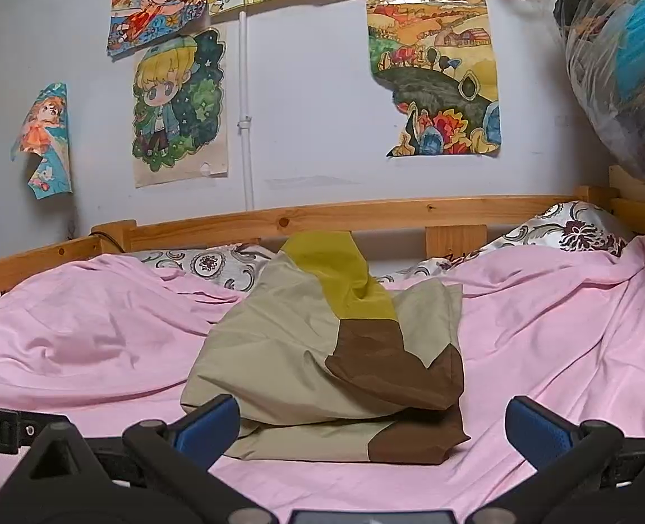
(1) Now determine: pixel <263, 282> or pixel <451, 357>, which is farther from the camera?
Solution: Pixel <263, 282>
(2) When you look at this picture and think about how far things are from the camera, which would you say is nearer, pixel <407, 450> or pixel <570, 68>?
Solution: Pixel <407, 450>
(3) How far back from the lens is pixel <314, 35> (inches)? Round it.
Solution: 32 inches
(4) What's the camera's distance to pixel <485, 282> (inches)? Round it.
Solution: 23 inches
